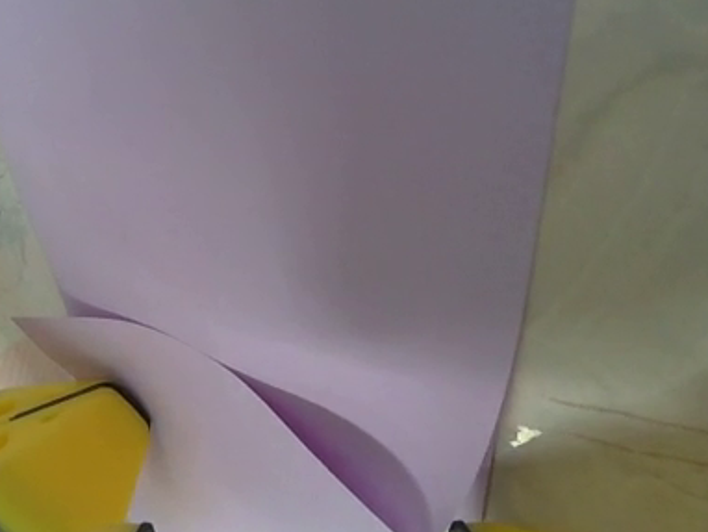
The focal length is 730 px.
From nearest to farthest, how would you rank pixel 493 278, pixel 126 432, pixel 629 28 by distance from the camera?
pixel 629 28 → pixel 493 278 → pixel 126 432

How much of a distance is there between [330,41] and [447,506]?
0.208 ft

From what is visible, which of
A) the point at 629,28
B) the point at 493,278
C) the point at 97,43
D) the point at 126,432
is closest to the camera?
the point at 629,28

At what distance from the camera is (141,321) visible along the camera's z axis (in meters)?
0.13

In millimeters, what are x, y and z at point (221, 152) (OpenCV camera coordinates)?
(-17, -14, 91)

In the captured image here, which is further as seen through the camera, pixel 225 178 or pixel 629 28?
pixel 225 178

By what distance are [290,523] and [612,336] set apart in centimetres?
8.6

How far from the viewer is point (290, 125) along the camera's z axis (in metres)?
0.08

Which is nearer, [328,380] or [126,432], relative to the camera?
[328,380]

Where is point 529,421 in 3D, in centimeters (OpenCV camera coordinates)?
(1.9, 1.7, 8.2)

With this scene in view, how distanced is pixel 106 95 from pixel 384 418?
2.35 inches

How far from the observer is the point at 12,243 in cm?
15.7

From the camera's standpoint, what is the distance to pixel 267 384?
11.5cm

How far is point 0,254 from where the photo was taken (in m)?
0.17

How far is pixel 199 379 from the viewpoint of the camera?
12.9 cm

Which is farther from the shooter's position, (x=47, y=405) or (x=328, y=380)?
(x=47, y=405)

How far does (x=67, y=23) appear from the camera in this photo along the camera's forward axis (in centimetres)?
9.8

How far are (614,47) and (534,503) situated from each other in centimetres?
5.5

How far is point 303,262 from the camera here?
92 millimetres

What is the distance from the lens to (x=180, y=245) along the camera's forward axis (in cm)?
11.0

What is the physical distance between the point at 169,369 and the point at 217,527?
0.157 ft

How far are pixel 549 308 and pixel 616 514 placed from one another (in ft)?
0.09

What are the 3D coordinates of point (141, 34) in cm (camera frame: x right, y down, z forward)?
(-2.6, -2.9, 8.9)
